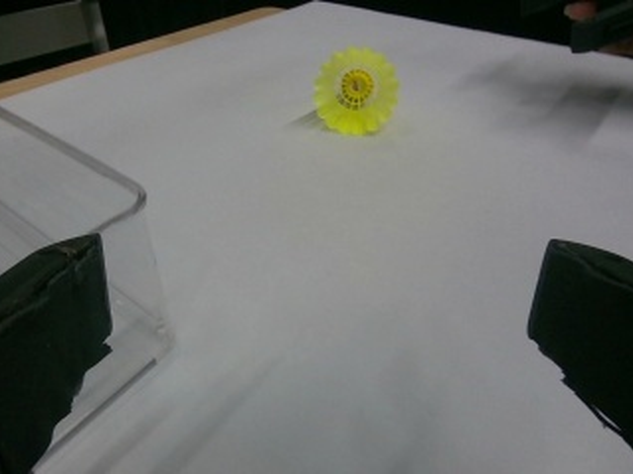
Q: how far away is the spot at pixel (240, 336) from the spot at pixel (452, 380)
Measure in cm.
A: 9.3 cm
Q: how far away is the spot at pixel (177, 441) from the spot at pixel (453, 283)
Measure in cm.
A: 15.2 cm
Q: how far away is the spot at pixel (60, 188) from the spot at pixel (38, 36)
Measure in cm.
A: 179.0 cm
